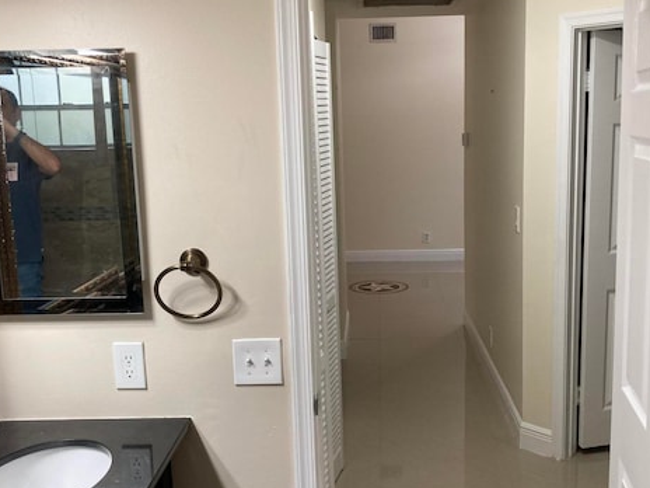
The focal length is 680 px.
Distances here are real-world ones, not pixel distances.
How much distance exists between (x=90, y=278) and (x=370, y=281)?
4973 millimetres

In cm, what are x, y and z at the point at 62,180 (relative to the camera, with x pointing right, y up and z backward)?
(-62, 15, -167)

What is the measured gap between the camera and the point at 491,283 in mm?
4029

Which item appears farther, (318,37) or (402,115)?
(402,115)

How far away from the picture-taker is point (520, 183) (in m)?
3.12

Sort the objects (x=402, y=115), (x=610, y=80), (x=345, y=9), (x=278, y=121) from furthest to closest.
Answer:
(x=402, y=115) → (x=345, y=9) → (x=610, y=80) → (x=278, y=121)

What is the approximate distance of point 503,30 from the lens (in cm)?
339

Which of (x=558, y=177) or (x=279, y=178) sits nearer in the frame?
(x=279, y=178)

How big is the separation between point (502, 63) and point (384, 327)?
2397 mm

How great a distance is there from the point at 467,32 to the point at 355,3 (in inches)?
33.0

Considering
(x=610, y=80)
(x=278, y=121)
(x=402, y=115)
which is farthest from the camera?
(x=402, y=115)

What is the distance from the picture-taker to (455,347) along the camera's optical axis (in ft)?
15.5

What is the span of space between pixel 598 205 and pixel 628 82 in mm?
1570

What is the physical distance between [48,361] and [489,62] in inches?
114

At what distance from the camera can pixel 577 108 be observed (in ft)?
9.30

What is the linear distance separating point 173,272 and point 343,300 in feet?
10.1

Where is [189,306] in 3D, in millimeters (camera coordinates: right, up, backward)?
(-335, -155, -1728)

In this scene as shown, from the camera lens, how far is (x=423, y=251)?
7233 millimetres

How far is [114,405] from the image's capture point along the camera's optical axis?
1802 mm

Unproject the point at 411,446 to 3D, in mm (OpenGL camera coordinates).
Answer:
(426, -999, -3370)

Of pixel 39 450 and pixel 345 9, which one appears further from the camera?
pixel 345 9

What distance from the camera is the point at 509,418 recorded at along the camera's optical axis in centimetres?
354

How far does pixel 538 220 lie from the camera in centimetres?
303
